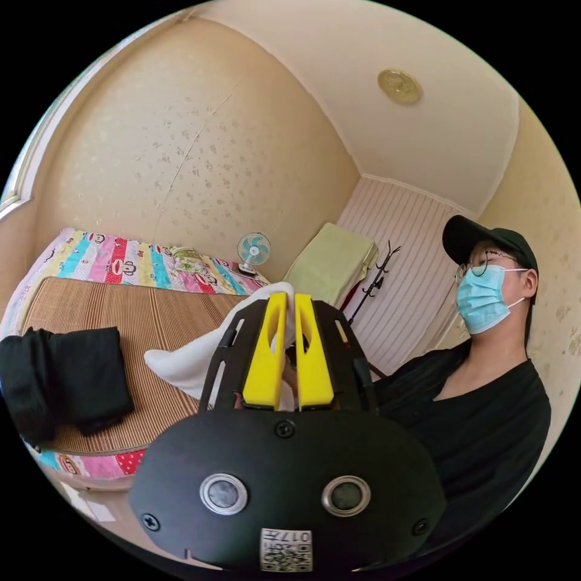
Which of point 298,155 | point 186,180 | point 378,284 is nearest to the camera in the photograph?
point 186,180

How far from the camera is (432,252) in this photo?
226.8cm

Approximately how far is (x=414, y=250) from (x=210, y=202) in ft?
10.26

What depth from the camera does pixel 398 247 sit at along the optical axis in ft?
8.51

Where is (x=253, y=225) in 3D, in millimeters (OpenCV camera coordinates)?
(-515, -947, 2123)

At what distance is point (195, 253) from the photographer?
62.20 inches

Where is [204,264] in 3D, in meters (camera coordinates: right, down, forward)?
(-0.882, -0.326, 1.567)

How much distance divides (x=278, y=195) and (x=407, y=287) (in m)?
2.50

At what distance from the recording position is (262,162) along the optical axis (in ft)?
5.56

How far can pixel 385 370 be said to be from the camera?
2646mm

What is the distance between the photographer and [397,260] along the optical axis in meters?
2.61

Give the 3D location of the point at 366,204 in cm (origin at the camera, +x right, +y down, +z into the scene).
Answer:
(146.8, -183.5, 292.2)

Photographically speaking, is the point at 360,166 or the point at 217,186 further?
the point at 360,166

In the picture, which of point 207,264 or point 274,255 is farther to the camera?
point 274,255

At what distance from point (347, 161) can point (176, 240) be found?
321.4cm

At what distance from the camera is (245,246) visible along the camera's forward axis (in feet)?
6.34

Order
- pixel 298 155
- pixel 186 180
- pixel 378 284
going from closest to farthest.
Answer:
pixel 186 180, pixel 298 155, pixel 378 284

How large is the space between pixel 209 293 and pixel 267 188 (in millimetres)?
1580

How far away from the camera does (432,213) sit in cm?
223.3

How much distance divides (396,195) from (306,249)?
210.3cm

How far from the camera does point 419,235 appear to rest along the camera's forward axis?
2386mm

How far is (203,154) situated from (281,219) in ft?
4.55

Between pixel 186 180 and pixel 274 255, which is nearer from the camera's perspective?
pixel 186 180
